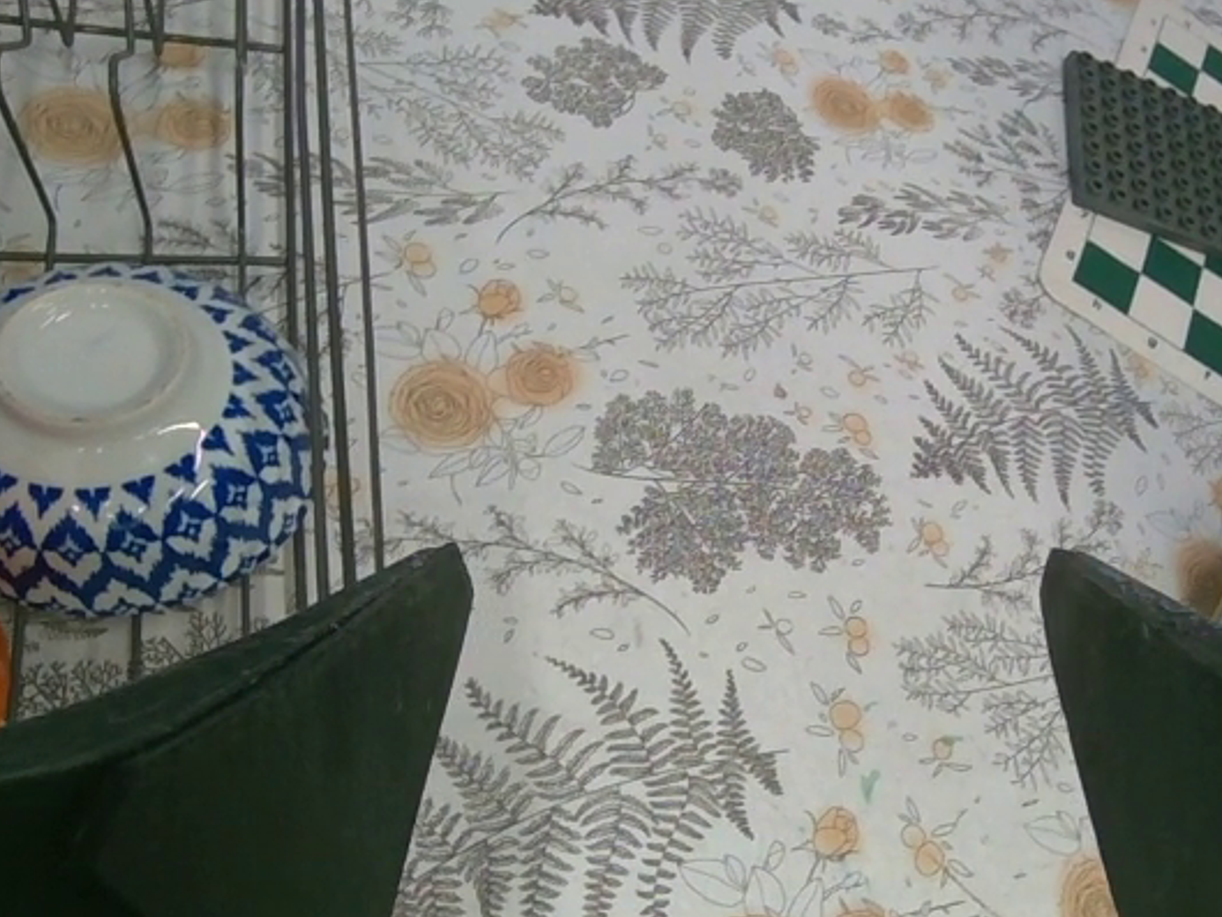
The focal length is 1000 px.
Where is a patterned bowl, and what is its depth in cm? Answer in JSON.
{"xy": [105, 423], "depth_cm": 27.0}
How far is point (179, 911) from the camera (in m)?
0.077
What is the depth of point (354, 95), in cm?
43.9
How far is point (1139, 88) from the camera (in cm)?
63.7
